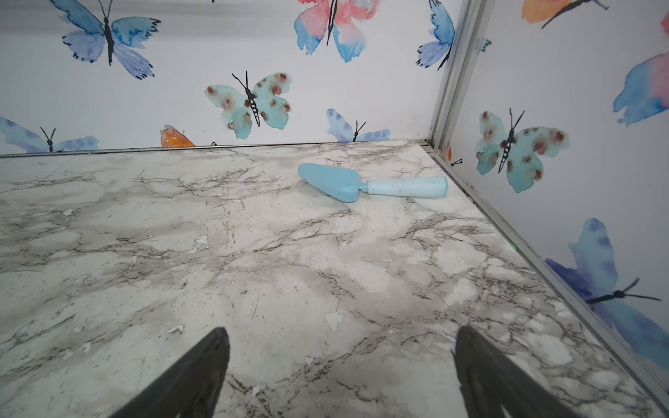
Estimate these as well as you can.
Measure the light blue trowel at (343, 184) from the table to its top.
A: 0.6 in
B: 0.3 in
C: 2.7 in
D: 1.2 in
D
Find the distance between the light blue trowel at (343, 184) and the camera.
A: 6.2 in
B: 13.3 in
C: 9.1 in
B
